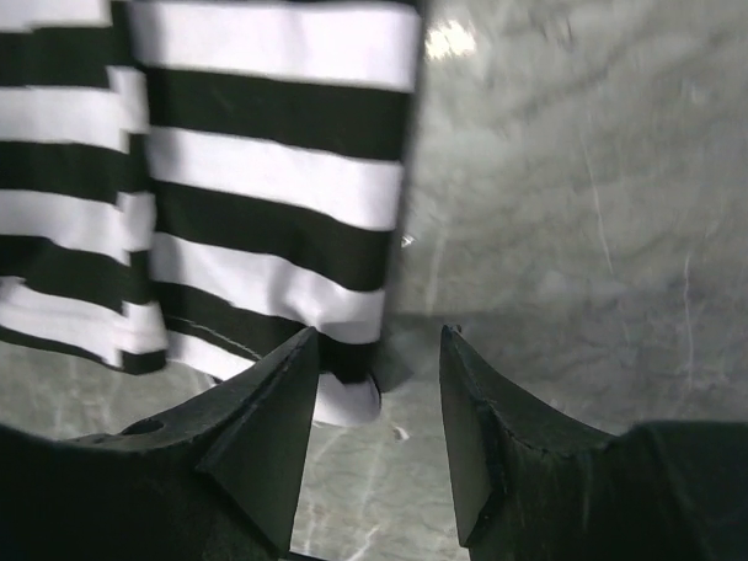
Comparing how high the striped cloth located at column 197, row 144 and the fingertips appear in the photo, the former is higher.
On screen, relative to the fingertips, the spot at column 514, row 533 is lower.
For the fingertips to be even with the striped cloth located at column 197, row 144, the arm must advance 0.05 m.
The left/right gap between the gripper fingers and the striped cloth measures 0.06 m left.
